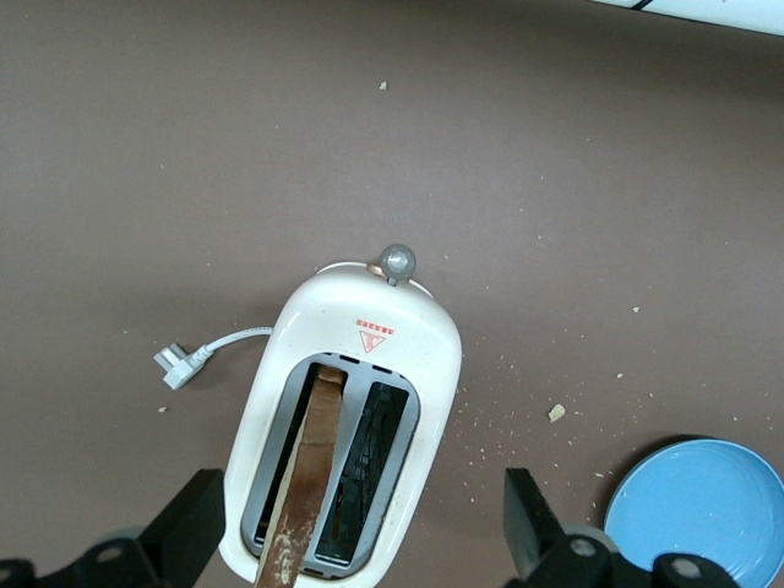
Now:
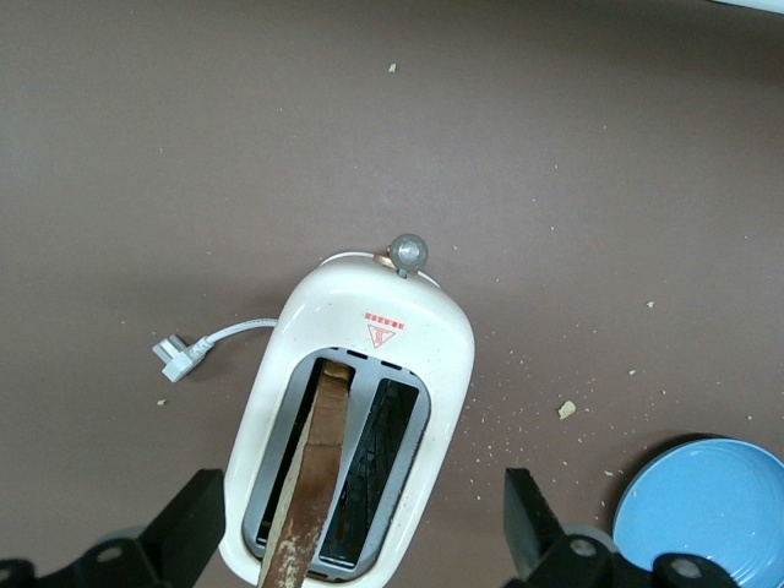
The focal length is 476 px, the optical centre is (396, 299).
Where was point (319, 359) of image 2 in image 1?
[313, 364]
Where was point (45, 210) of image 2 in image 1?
[51, 224]
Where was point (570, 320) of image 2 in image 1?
[558, 325]
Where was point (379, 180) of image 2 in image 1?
[371, 193]
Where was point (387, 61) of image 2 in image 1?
[378, 79]
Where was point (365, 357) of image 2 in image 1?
[357, 361]
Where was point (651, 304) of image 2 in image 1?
[636, 309]
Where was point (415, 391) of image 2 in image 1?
[406, 394]
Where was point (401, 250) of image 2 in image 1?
[390, 260]
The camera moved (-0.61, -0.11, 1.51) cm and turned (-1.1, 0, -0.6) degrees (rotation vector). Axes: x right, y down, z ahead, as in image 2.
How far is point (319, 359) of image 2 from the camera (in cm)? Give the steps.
Same point in image 1: (313, 364)
Lens distortion: small
Without the rotation = (313, 364) rotated by (1.1, 0, 0.6) degrees = (313, 354)
Parallax in x = 313 − 319 = -6 px, too small to triangulate
Depth by eye ≈ 29.1 cm
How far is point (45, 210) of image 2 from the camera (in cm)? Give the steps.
Same point in image 1: (51, 224)
Lens distortion: small
Without the rotation = (51, 224) rotated by (1.1, 0, 0.6) degrees = (51, 211)
Parallax in x = 51 − 45 = 6 px, too small to triangulate
Depth by eye ≈ 41.5 cm
